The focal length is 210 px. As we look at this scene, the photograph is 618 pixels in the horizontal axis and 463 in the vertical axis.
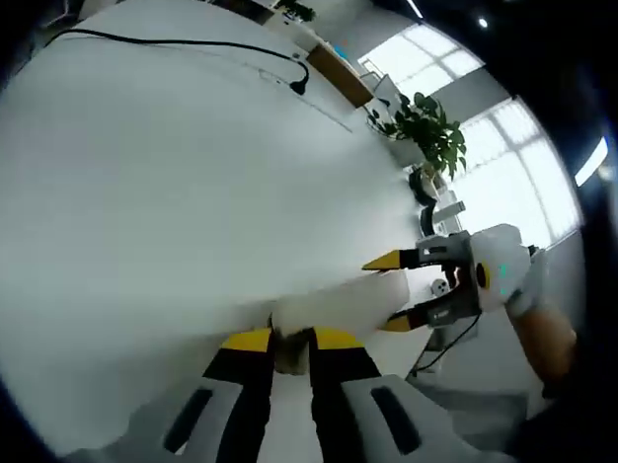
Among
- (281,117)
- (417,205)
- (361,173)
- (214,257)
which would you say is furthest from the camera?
(417,205)

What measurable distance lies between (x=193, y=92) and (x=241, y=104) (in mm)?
72

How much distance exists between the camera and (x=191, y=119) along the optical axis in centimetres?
16.9

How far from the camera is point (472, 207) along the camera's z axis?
6.018ft

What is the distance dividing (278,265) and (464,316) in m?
0.205

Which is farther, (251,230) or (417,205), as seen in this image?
(417,205)

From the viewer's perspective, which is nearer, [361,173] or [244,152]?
[244,152]

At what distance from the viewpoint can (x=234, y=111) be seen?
0.219m

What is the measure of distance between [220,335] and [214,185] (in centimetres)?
12.3

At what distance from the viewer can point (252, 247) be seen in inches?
6.77

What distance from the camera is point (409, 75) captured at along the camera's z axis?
7.553 feet

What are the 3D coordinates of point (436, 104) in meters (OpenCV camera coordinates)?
(0.569, -0.558, 0.661)

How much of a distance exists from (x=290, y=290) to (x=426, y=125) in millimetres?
862

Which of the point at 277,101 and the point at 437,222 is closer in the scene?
the point at 277,101

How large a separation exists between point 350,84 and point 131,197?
82.3 centimetres

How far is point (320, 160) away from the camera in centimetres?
31.1

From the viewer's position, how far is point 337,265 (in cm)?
24.3

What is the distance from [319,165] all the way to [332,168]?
34 millimetres

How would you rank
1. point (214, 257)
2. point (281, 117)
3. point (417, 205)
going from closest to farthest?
point (214, 257)
point (281, 117)
point (417, 205)

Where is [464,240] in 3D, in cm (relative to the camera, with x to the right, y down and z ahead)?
(16.6, 0.9, 17.7)

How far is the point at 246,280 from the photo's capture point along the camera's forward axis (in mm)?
156

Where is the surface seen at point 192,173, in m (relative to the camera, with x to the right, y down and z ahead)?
(-0.100, -0.050, 0.154)

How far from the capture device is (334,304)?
15.4cm
